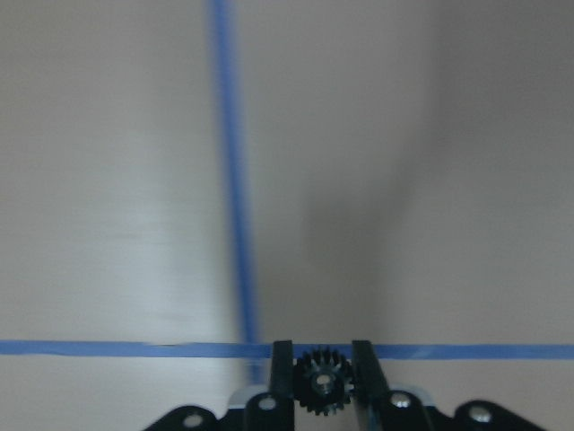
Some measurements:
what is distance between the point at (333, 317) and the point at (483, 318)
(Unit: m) ~0.091 meters
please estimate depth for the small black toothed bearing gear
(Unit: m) ~0.133 meters
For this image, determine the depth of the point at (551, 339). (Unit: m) ~0.251 meters
